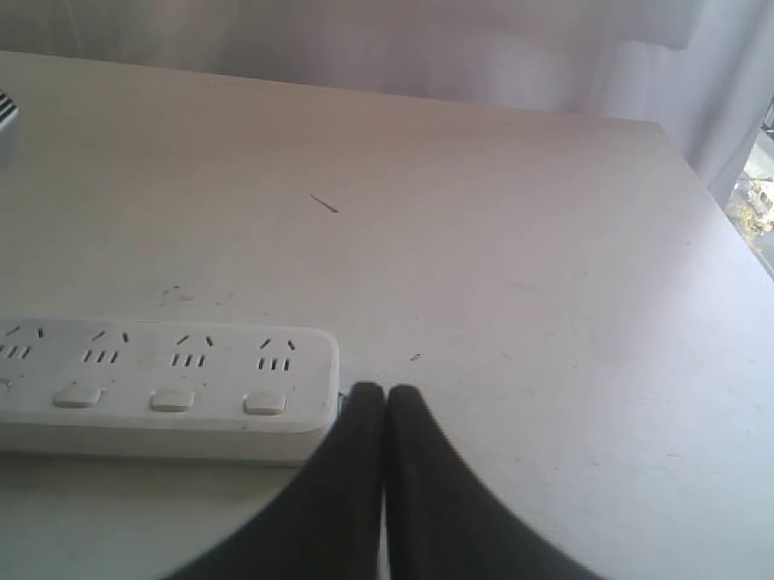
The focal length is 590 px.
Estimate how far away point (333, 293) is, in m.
0.409
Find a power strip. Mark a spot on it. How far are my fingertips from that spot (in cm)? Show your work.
Where the fingertips would meet: pixel (383, 422), depth ≈ 12.0 cm
Power strip: pixel (130, 389), depth ≈ 27.2 cm
Forward = object depth − fingertip depth = 27.2 − 12.0 = 15.2 cm
Right of the fingertips ≈ -11.5 cm
Down from the fingertips ≈ 2.5 cm
Distance = √(forward² + right² + down²) = √(15.2² + (-11.5)² + 2.5²) = 19.2 cm
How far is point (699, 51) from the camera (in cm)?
73.0
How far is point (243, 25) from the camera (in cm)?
75.9
